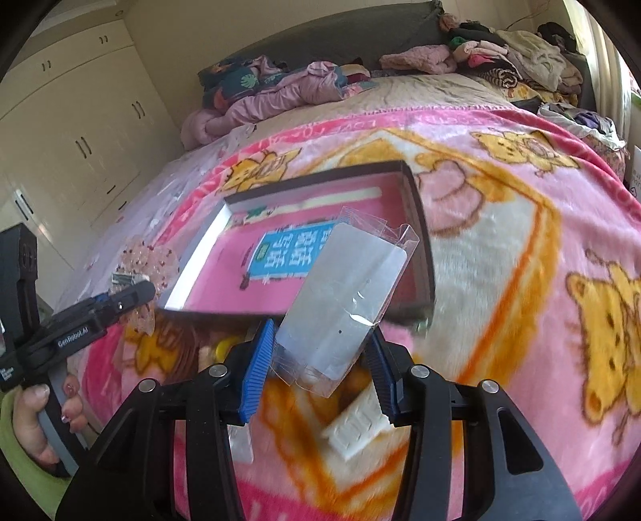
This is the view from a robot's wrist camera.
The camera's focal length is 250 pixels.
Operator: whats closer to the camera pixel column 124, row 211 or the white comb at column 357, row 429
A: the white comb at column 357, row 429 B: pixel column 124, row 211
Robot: A
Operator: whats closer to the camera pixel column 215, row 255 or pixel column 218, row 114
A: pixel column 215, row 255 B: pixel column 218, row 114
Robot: A
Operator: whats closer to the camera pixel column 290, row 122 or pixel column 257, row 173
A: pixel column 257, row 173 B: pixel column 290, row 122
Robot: A
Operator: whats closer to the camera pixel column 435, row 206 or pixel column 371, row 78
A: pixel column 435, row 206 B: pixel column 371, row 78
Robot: A
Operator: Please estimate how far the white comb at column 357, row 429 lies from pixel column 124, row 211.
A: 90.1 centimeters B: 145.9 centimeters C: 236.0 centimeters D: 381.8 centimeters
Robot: B
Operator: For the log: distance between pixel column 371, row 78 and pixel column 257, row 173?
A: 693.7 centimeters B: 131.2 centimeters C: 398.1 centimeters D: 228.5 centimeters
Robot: B
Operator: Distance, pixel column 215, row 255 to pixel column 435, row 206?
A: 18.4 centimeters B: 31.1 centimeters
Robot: B
